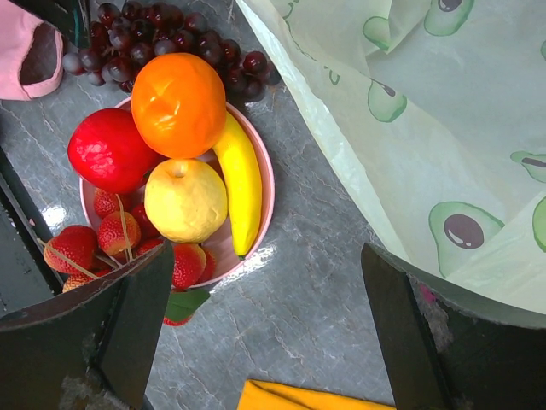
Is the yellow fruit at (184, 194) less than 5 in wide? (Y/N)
Y
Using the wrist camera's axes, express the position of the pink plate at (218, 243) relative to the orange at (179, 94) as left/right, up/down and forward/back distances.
0.5 in to the right, 4.8 in down and 4.0 in forward
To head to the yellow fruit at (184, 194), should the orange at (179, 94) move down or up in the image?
Down
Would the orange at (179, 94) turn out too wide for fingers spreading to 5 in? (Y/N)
N
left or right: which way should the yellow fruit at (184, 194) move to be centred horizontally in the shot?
Right
